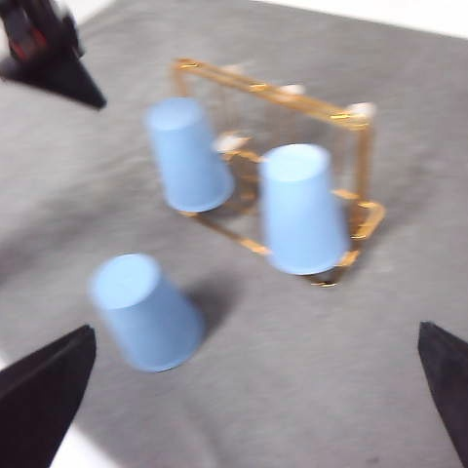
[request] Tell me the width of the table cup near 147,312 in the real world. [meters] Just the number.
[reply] 0.076
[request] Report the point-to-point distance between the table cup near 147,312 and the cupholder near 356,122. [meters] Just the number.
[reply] 0.242
